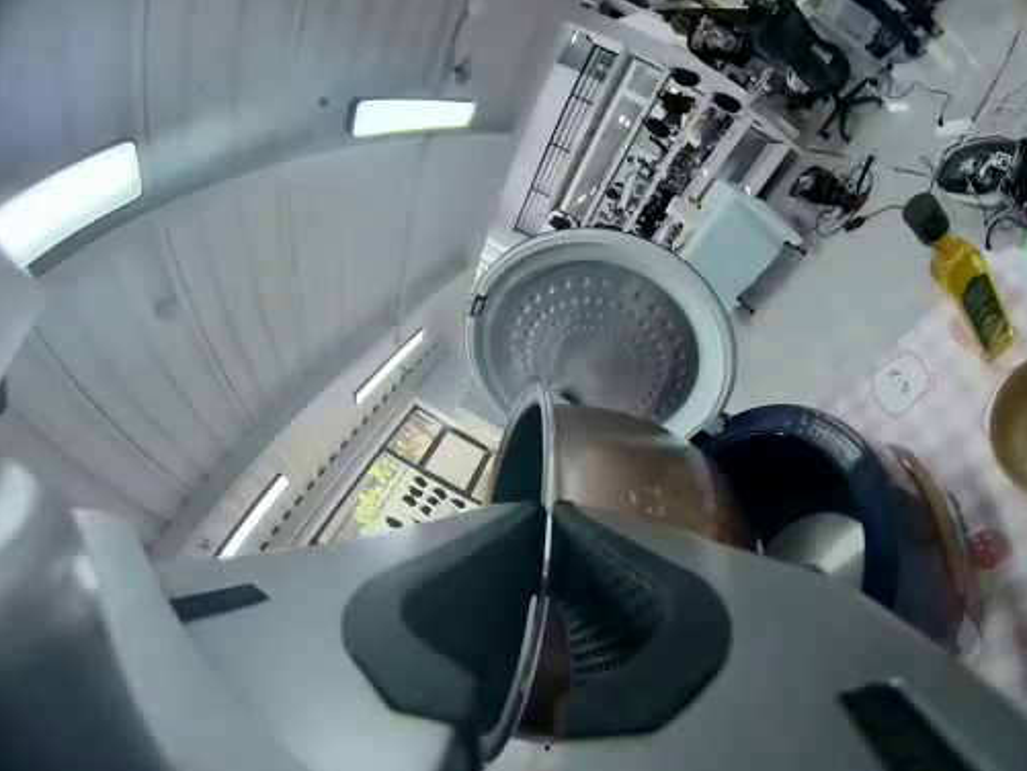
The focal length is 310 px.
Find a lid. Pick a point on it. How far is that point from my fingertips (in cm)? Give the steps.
Where the fingertips would meet: at (533, 499), depth ≈ 10.7 cm
Lid: at (605, 316), depth ≈ 28.2 cm
Ahead = object depth - fingertip depth = 28.2 - 10.7 = 17.5 cm
Right of the fingertips ≈ 5.7 cm
Down from the fingertips ≈ -8.8 cm
Straight-line distance = √(ahead² + right² + down²) = √(17.5² + 5.7² + (-8.8)²) = 20.4 cm
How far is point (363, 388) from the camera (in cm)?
279.6
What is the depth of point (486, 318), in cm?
31.0
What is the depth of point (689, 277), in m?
0.227
